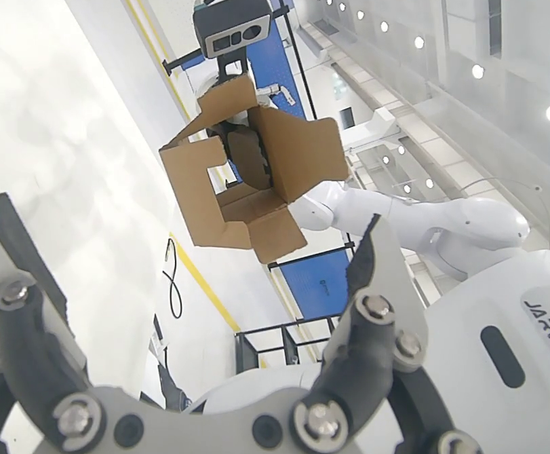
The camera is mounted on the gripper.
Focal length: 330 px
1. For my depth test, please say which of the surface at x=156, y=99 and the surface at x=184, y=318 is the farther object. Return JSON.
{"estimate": "surface at x=156, y=99"}
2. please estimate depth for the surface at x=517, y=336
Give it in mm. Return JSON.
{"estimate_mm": 394}
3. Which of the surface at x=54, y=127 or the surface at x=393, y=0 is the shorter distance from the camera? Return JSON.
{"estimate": "surface at x=54, y=127"}
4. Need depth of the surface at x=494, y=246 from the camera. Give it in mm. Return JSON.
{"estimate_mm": 563}
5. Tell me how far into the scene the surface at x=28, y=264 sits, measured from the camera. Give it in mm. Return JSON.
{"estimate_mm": 76}
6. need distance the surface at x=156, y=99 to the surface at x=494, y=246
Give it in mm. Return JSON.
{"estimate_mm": 2520}
